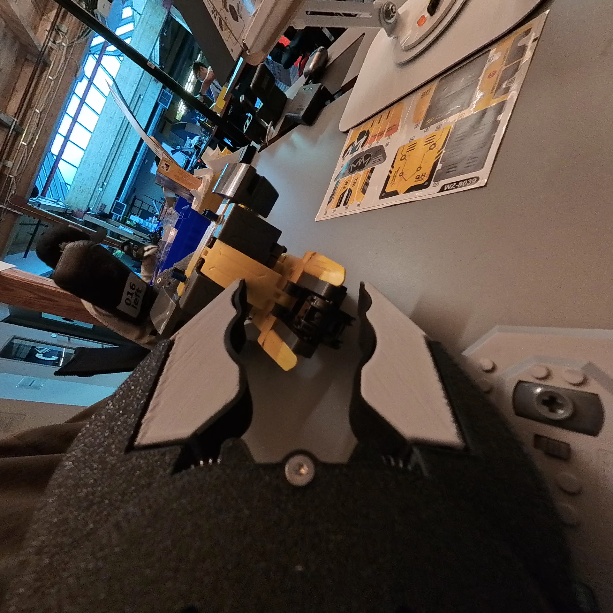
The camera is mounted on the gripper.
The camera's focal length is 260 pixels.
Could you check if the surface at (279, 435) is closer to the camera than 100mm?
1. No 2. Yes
1

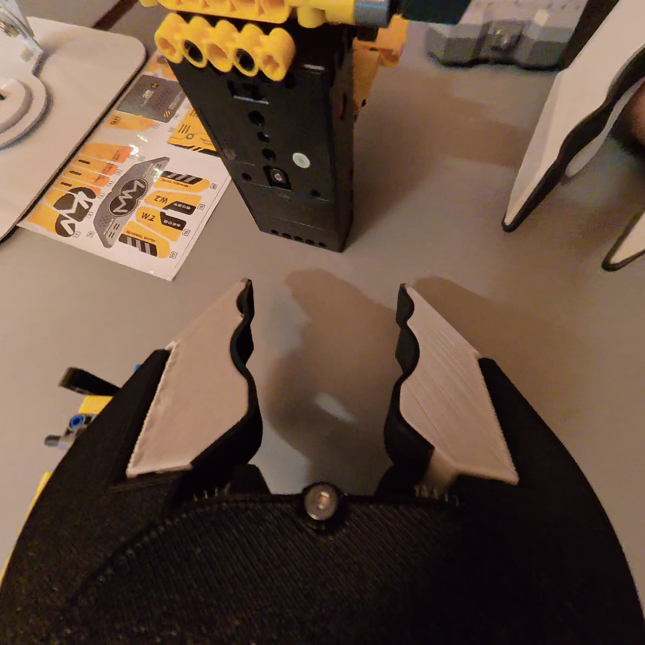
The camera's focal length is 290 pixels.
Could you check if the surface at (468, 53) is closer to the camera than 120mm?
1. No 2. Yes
1

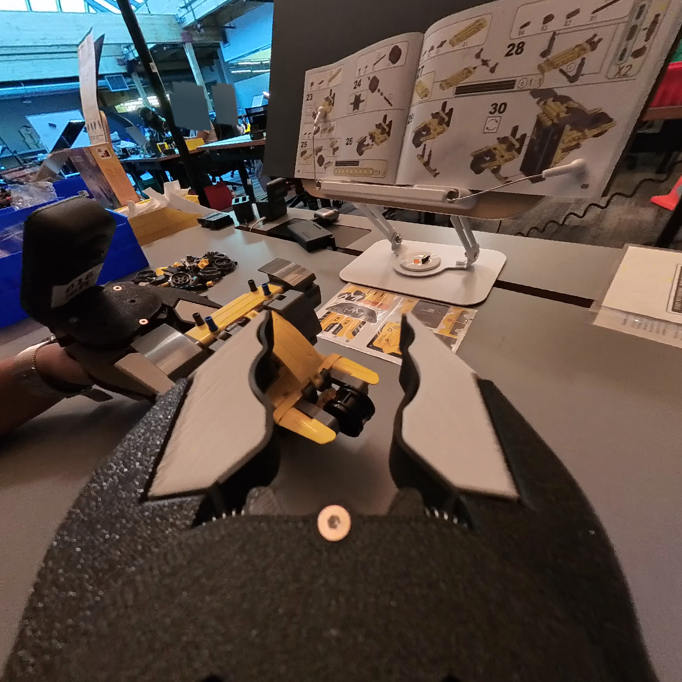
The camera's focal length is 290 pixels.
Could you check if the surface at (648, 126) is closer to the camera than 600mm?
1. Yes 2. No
2

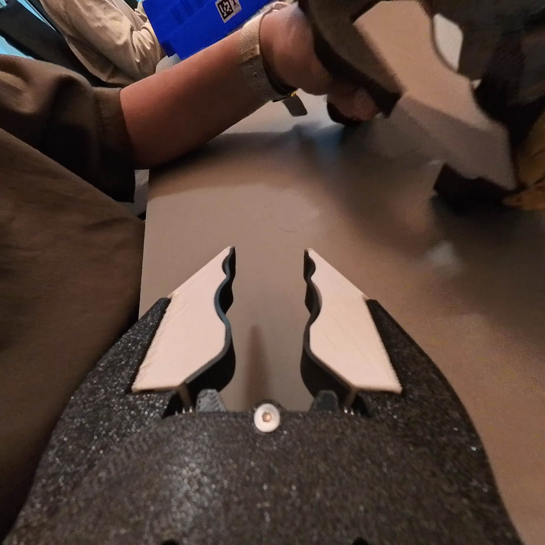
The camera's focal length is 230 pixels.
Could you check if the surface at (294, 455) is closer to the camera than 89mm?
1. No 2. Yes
2

